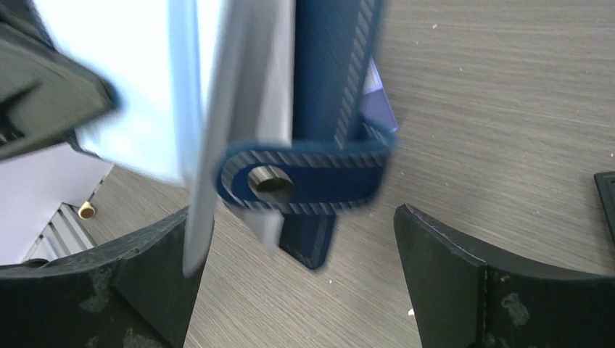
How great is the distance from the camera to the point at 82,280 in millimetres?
64

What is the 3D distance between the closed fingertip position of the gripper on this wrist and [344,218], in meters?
0.19

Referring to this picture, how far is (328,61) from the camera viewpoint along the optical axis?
0.08 meters

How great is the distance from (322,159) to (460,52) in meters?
0.34

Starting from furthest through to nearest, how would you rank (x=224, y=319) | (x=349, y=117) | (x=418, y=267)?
(x=224, y=319), (x=418, y=267), (x=349, y=117)

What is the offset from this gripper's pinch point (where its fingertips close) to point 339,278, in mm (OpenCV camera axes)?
(33, 85, 161)

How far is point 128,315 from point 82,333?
0.051ft

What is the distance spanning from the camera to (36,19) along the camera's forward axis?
13.2cm

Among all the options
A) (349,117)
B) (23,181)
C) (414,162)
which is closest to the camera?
(349,117)

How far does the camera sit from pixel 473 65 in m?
0.33

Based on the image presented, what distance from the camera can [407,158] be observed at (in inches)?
12.83

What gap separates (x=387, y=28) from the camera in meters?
0.41

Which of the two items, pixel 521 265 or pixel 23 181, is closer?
pixel 521 265

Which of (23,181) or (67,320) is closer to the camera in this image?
(67,320)

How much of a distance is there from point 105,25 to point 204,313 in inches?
13.26

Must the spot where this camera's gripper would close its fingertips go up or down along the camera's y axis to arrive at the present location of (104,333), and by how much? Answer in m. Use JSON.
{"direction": "down", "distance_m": 0.020}

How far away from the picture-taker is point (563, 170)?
0.846 feet

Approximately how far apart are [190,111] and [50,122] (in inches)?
2.98

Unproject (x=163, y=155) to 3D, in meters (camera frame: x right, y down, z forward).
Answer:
(-0.065, -0.009, 0.139)

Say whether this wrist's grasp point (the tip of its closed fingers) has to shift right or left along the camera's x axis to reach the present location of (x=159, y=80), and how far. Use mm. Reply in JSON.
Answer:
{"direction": "left", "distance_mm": 56}

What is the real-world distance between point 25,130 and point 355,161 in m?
0.17

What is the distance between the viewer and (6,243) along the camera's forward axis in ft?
1.92

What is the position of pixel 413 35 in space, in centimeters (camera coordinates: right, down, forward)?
(12.8, -17.2, 38.5)

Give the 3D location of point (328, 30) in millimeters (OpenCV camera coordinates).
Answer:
(5, -37, 80)

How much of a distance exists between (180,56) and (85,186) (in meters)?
0.68

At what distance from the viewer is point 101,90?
0.13m
